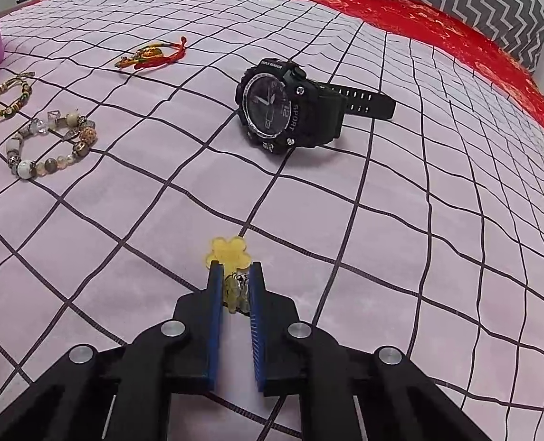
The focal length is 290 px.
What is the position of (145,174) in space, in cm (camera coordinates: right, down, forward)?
(-6.6, -2.4, 14.1)

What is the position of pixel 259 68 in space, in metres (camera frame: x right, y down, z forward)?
(-0.005, -0.086, 0.150)

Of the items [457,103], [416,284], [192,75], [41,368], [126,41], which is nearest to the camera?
[41,368]

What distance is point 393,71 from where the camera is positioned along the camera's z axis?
0.296m

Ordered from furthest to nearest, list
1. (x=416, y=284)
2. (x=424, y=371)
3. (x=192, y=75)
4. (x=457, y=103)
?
(x=457, y=103), (x=192, y=75), (x=416, y=284), (x=424, y=371)

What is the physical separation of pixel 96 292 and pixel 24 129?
0.145 metres

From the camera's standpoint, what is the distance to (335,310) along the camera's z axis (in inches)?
4.54

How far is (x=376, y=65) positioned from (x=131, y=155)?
0.288 meters

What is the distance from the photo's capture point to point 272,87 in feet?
0.494

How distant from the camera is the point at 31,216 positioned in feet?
0.367

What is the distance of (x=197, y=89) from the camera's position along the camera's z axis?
0.626 feet

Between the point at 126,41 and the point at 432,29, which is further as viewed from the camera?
the point at 432,29

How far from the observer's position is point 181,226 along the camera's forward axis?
0.128 meters

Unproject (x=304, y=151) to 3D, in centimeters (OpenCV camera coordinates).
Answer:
(2.0, -4.2, 17.3)

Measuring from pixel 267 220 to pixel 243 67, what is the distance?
158 millimetres

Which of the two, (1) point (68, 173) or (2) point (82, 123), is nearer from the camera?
(1) point (68, 173)

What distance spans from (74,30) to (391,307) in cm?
43.2

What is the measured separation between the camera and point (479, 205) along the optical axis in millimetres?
177

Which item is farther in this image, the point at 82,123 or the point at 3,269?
the point at 82,123

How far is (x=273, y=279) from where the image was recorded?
0.120 metres

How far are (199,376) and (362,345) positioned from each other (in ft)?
0.231

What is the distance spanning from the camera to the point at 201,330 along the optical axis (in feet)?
0.265

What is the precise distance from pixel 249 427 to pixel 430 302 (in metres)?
0.099
